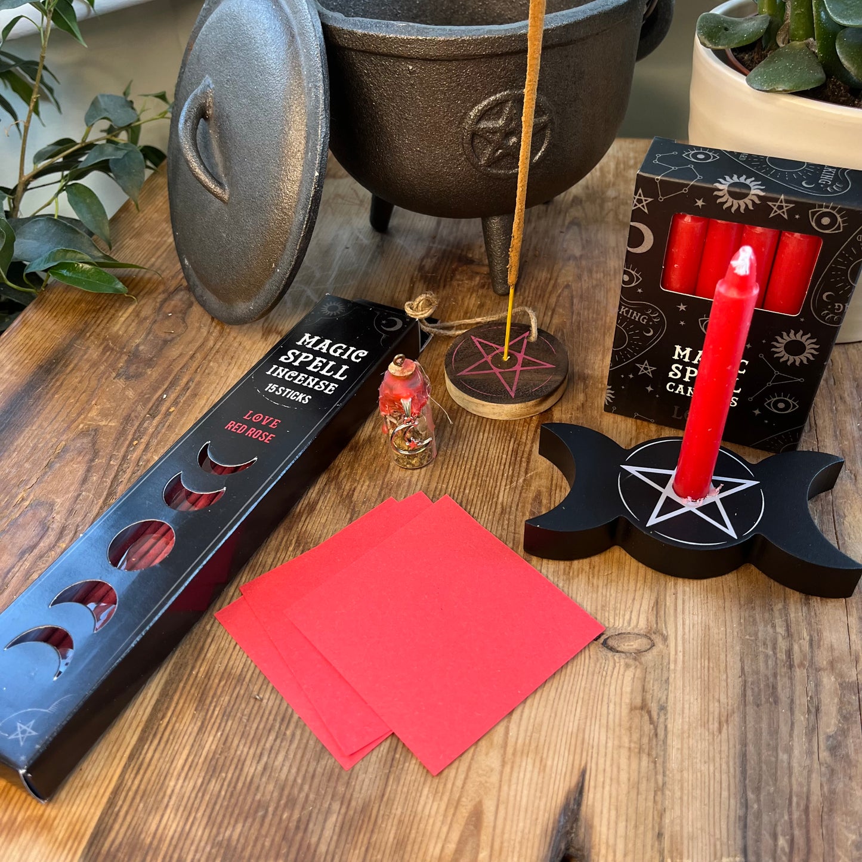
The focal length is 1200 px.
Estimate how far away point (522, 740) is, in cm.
39.5
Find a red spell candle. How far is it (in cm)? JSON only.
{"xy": [716, 377], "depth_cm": 39.8}
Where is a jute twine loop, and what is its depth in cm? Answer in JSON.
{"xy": [459, 326], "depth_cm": 53.6}
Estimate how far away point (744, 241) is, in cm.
42.9
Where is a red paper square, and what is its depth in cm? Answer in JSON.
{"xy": [442, 629], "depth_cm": 42.2}
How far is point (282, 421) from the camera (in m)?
0.471
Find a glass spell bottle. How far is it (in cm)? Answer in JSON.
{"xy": [408, 414], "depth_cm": 46.4}
